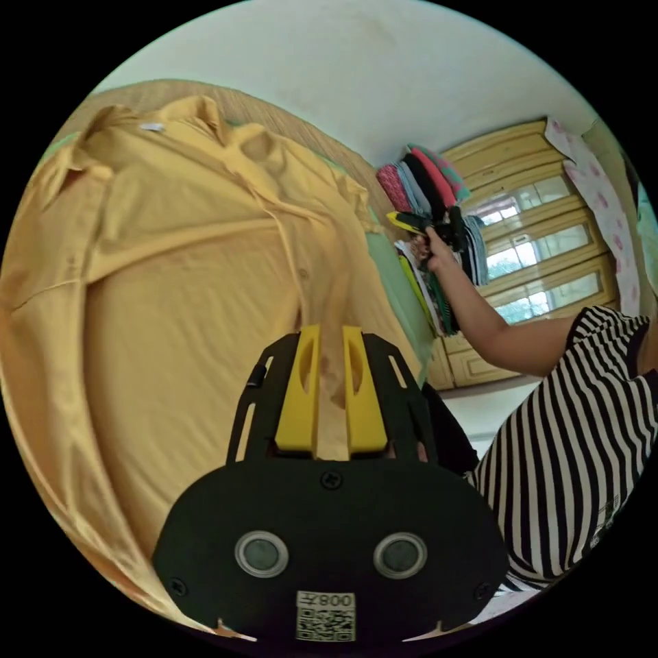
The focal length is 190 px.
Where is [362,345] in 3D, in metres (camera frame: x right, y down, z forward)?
(0.017, 0.006, 0.105)

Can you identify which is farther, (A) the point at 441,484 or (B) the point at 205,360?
(B) the point at 205,360

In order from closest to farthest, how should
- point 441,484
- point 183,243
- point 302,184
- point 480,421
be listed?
point 441,484
point 183,243
point 302,184
point 480,421

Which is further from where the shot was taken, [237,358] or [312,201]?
[312,201]

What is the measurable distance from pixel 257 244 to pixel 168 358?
0.453 feet

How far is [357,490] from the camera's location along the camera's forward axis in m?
0.04

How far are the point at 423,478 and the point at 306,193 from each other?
0.36 m

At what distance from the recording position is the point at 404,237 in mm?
686

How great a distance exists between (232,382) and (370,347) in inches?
4.21

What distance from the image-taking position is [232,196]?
16.5cm

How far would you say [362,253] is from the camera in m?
0.32

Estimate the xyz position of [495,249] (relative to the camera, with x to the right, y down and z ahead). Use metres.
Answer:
(1.003, -0.522, 0.844)

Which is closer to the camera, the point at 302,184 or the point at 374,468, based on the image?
the point at 374,468

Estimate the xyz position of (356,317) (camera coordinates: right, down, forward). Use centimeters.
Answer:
(3.6, -2.7, 27.6)

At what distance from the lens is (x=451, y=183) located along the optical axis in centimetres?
61.7

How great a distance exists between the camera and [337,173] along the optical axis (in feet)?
1.19

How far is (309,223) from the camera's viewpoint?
0.25 m

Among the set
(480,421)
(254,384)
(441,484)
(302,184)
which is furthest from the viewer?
(480,421)

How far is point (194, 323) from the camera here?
123 millimetres

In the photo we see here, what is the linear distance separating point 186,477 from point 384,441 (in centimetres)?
13.5

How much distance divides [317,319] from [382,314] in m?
0.16

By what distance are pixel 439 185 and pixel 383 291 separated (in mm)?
790

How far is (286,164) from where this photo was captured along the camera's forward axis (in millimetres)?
250
